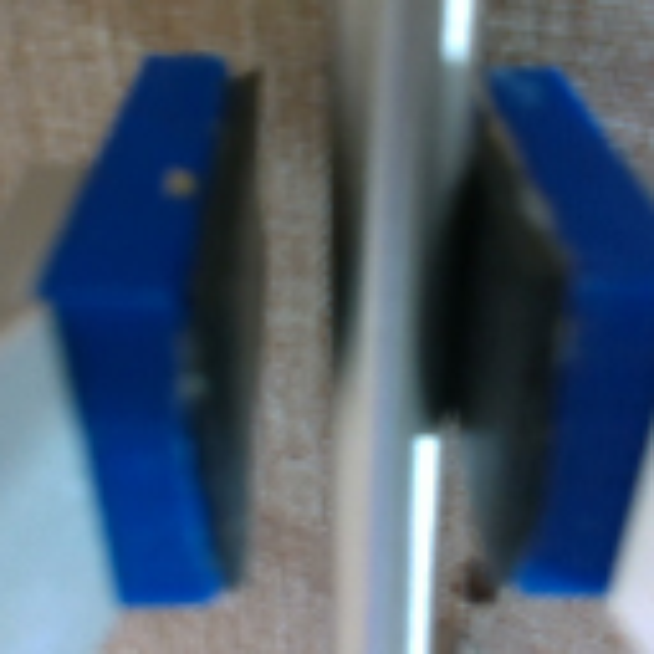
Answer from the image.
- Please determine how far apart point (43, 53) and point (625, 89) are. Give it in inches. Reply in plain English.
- Taking depth into account, point (43, 53) and point (625, 89) are 2.9 in apart.
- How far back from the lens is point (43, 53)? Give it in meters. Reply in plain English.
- The z-distance from the camera to point (43, 53) is 0.085 m.
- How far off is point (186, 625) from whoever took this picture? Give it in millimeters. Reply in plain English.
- In this image, the depth of point (186, 625) is roughly 113 mm.
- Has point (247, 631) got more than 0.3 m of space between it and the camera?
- no
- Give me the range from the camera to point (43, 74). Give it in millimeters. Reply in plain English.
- Seen from the camera, point (43, 74) lies at a depth of 86 mm.
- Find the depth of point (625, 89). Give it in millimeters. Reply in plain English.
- The depth of point (625, 89) is 75 mm.
